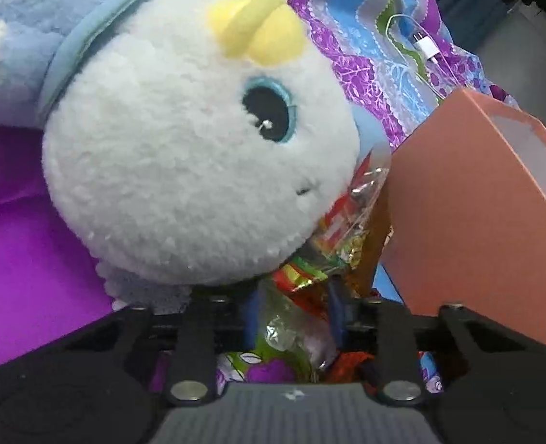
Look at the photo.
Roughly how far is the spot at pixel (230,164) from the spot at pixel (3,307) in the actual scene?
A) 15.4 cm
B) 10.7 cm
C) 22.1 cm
B) 10.7 cm
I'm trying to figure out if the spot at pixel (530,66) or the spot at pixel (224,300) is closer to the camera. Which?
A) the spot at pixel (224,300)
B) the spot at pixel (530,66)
A) the spot at pixel (224,300)
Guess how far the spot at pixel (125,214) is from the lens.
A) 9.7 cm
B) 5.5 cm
A) 9.7 cm
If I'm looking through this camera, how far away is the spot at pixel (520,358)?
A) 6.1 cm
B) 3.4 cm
A) 6.1 cm
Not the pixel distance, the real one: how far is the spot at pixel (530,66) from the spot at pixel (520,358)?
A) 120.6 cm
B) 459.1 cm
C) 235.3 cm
C) 235.3 cm
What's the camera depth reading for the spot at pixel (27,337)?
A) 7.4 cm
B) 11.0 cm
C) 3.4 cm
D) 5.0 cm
B) 11.0 cm
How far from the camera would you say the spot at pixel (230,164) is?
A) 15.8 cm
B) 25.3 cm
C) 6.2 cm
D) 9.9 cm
D) 9.9 cm
